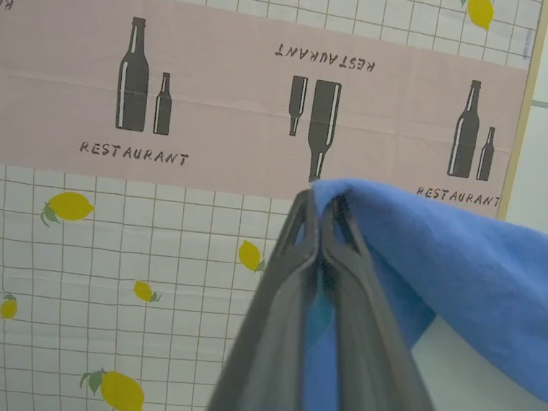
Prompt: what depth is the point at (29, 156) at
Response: The camera is 60.6 cm from the point at (29, 156).

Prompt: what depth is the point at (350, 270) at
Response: The camera is 7.3 cm from the point at (350, 270).

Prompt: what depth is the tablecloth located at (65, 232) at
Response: The camera is 63.9 cm from the tablecloth located at (65, 232).

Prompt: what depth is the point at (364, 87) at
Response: The camera is 59.3 cm from the point at (364, 87).

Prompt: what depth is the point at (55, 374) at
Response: The camera is 70.4 cm from the point at (55, 374).

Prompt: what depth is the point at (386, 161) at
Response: The camera is 62.5 cm from the point at (386, 161).

